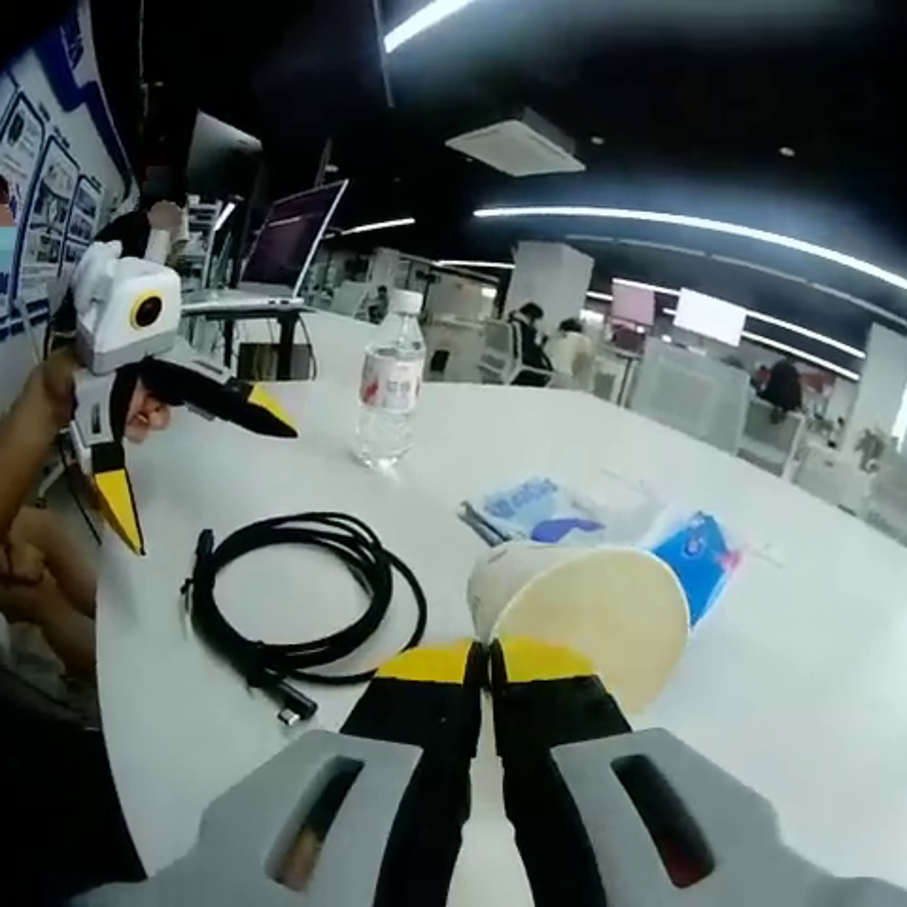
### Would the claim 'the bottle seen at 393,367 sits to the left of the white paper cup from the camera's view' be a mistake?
no

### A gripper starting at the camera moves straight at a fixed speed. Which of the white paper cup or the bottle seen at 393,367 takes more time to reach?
the bottle

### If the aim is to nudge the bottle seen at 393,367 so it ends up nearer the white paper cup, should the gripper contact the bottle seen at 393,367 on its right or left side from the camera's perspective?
left

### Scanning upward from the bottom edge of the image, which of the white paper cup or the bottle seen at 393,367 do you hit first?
the white paper cup

